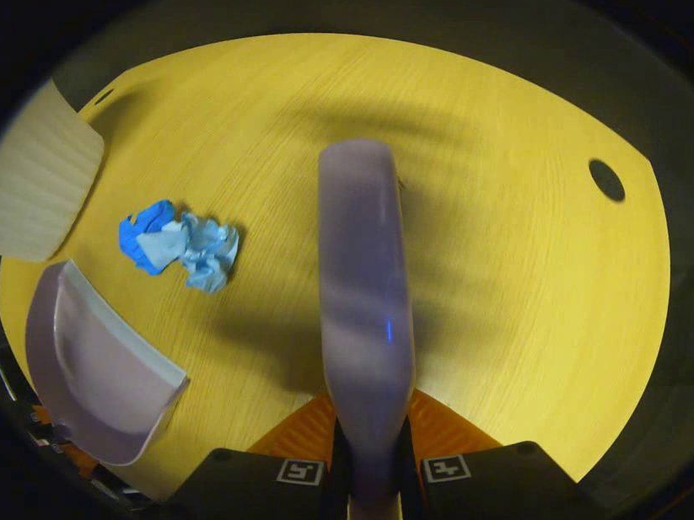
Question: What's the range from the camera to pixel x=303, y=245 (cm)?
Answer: 15.8 cm

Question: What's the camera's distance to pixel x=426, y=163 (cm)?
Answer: 16.4 cm

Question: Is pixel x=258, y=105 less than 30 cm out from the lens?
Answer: Yep

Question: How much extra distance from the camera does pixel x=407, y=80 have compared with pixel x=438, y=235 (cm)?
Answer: 3.8 cm

